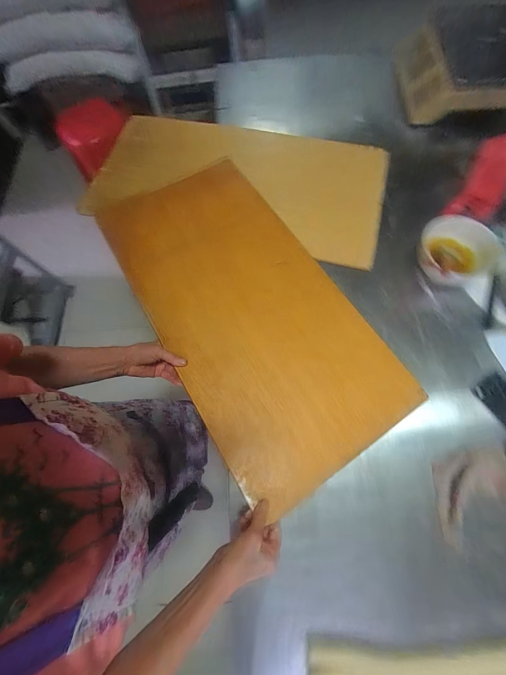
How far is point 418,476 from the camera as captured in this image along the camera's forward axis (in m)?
0.52

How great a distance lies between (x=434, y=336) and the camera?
60.7 cm

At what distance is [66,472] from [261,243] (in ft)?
1.92

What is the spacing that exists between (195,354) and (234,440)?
0.18m

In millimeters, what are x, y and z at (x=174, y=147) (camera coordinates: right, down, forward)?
(-272, -658, 939)

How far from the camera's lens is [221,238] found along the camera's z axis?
26.82 inches

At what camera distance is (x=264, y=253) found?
656mm

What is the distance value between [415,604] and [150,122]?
1.39 meters

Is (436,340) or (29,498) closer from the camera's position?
(29,498)

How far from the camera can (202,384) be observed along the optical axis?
0.53 m

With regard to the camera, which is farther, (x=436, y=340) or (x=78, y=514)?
(x=436, y=340)

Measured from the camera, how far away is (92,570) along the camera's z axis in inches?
8.73

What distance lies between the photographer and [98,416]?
0.31 meters

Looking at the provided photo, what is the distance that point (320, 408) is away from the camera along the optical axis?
1.728ft

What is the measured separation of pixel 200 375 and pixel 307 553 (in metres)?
0.38

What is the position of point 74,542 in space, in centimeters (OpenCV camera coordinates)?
(-14.6, 16.7, 22.1)

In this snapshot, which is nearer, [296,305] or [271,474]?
[271,474]

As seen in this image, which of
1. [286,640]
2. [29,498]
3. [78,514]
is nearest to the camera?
[29,498]

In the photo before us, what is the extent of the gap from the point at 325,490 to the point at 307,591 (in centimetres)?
15.8

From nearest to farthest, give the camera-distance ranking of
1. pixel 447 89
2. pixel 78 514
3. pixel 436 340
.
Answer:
pixel 78 514
pixel 436 340
pixel 447 89

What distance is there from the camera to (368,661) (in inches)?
16.46

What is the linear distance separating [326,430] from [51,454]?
1.377 feet

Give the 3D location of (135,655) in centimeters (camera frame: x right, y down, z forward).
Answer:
(-13.3, 35.9, 30.7)
